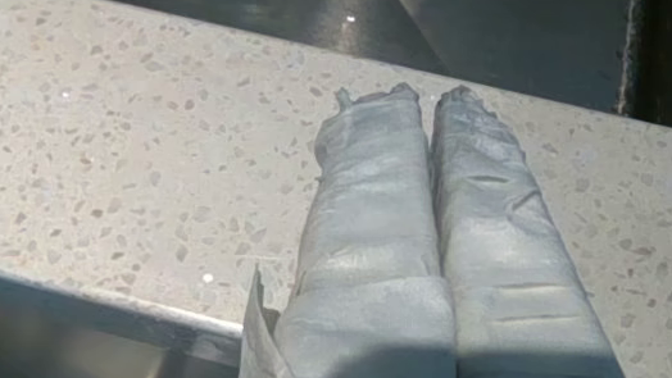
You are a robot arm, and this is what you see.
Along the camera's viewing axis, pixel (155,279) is 23.9 centimeters out.
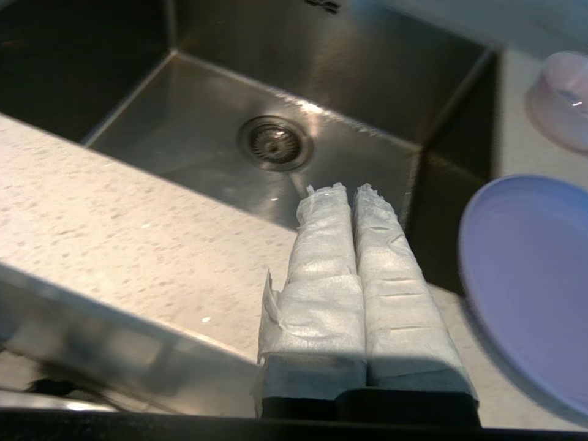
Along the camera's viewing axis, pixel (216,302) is 26.0 centimeters out.
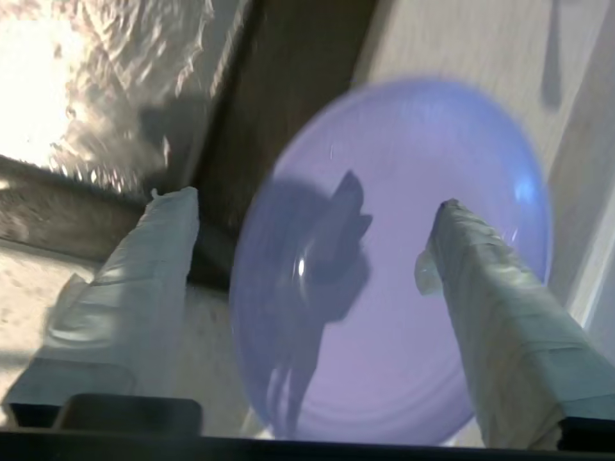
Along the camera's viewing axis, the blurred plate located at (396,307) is 23.2 centimeters out.
